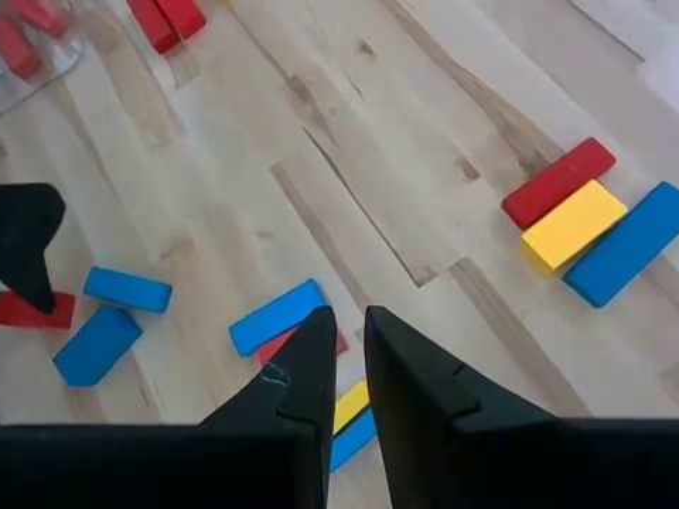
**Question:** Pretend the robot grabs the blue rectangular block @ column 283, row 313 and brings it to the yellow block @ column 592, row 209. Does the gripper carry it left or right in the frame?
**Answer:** right

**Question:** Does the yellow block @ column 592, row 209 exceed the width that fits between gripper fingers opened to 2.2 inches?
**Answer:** no

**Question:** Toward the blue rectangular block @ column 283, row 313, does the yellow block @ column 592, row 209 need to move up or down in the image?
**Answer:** down

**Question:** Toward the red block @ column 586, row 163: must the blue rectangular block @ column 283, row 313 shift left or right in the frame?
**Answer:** right

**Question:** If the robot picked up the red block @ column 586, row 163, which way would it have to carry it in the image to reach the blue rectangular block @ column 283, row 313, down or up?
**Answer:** down

